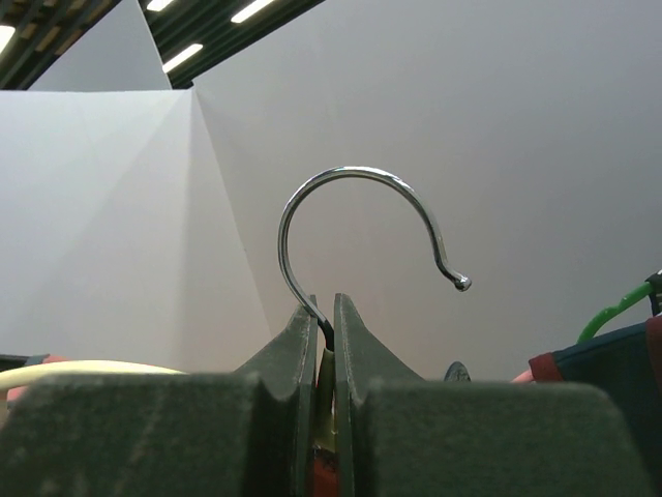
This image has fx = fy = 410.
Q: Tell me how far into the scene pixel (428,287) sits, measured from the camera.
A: 0.843 m.
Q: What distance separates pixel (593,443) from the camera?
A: It's roughly 0.031 m from the lens.
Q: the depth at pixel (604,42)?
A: Somewhere near 0.574 m.
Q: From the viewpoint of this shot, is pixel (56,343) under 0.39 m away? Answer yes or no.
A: No.
